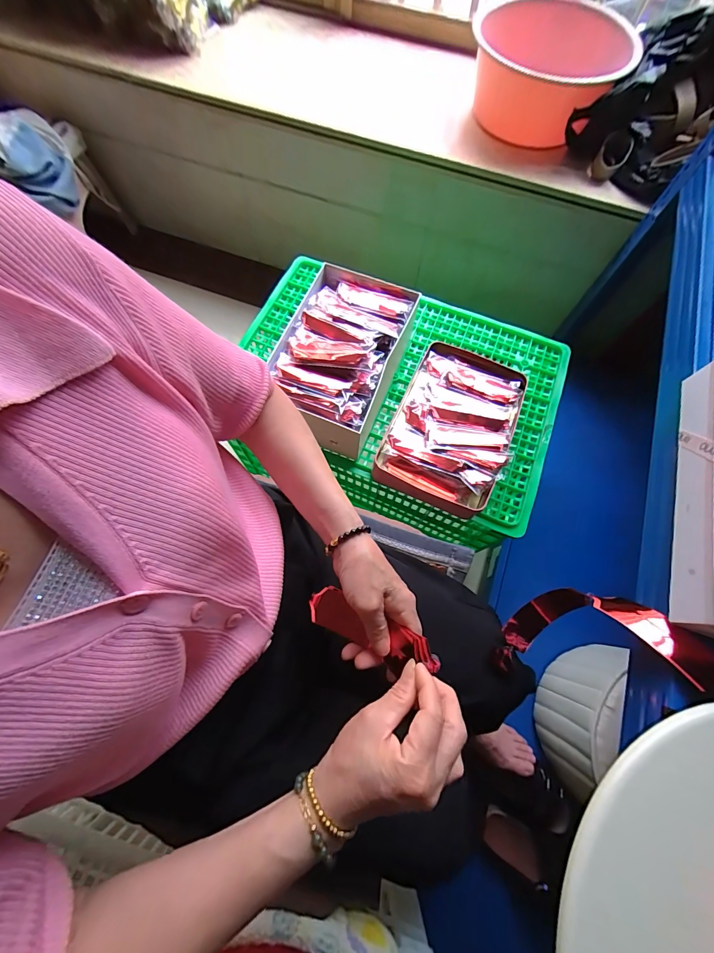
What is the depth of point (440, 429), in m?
0.63
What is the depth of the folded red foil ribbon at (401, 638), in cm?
33.7
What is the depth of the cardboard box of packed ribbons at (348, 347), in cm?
67.3
